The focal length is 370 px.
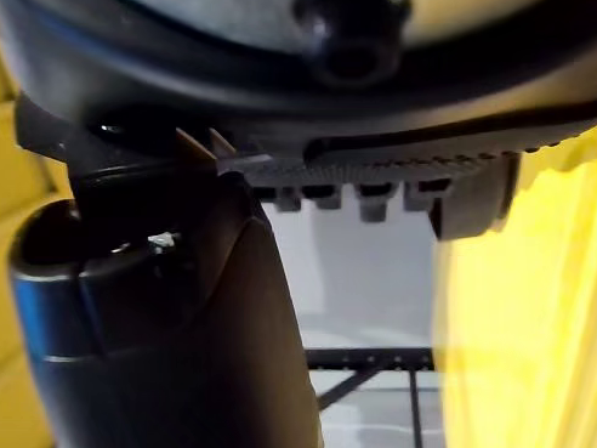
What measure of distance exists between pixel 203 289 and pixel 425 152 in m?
0.05

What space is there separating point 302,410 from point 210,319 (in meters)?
0.04

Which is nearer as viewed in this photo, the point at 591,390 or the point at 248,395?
the point at 248,395

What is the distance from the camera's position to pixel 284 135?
0.07 m

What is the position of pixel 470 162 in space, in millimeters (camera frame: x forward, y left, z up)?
(79, -37, 13)

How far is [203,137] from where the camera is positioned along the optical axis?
6.8 cm

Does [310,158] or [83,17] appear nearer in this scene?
[83,17]

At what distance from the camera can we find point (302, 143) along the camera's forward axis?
70 mm

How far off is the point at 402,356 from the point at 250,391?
74.3 centimetres

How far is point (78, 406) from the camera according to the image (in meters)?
0.06

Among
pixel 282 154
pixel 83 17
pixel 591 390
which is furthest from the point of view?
pixel 591 390

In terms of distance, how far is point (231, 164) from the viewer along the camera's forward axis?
0.254ft

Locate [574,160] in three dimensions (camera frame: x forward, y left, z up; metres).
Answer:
(0.106, -0.081, 0.019)

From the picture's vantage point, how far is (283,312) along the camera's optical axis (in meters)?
0.08

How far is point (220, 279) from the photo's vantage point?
0.209ft

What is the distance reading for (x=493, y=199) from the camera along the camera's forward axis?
0.18 meters

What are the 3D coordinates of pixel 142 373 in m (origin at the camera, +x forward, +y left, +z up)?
(0.060, 0.025, -0.025)

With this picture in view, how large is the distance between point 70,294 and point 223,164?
3.6cm

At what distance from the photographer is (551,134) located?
70 mm

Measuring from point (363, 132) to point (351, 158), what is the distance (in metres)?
0.01

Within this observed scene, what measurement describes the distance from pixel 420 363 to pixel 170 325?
2.511 ft

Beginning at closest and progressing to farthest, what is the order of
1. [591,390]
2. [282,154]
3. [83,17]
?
[83,17], [282,154], [591,390]

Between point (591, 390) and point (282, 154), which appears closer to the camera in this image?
point (282, 154)
